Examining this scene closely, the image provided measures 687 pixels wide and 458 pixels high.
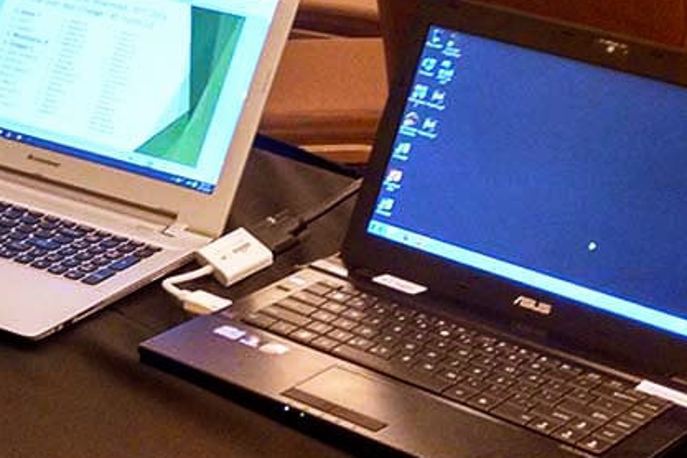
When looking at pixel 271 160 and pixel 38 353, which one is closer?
pixel 38 353

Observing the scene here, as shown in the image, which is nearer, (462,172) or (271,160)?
(462,172)

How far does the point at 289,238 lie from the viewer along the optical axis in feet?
4.69

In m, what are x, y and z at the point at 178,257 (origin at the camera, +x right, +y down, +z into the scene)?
(-0.13, 0.02, 1.39)

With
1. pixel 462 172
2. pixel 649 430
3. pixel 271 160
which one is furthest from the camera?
pixel 271 160

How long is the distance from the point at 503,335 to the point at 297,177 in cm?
41

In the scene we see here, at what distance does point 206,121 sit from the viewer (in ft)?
4.76

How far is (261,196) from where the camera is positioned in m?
1.54

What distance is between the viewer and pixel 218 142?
1.44 metres

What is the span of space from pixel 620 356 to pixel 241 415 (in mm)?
264

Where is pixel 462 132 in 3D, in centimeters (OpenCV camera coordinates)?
(9, -7, 131)

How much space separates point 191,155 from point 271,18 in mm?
131

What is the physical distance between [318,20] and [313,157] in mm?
1568

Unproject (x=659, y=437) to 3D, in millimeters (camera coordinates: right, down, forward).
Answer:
(202, 134, 1092)

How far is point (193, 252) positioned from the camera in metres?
1.39

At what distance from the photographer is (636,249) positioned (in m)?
1.21

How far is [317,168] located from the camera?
1.61 meters

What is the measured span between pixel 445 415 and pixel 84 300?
1.08ft

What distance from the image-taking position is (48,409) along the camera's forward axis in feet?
3.85

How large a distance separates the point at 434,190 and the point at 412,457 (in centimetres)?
29

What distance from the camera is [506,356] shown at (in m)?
1.20

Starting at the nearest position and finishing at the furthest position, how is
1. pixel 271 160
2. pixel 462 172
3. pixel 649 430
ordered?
pixel 649 430
pixel 462 172
pixel 271 160
